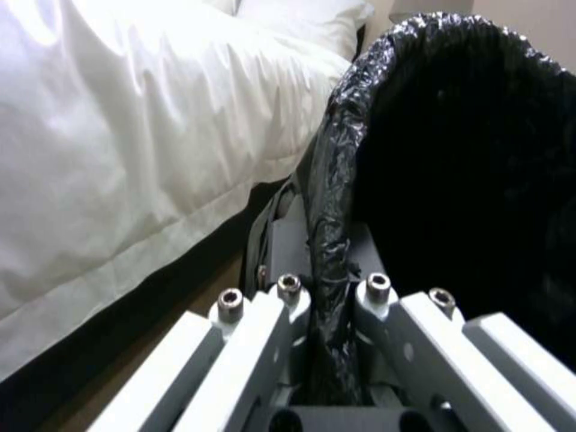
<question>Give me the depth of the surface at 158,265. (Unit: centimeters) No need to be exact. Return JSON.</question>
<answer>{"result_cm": 35}</answer>
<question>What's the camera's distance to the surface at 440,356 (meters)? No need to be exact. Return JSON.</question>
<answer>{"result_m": 0.07}</answer>
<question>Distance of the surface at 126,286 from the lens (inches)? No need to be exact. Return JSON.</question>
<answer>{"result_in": 12}</answer>
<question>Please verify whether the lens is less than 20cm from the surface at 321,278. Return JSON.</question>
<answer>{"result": true}</answer>
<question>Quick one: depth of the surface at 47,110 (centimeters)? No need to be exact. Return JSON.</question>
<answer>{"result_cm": 19}</answer>
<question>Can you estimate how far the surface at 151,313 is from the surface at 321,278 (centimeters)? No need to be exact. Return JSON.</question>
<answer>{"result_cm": 43}</answer>
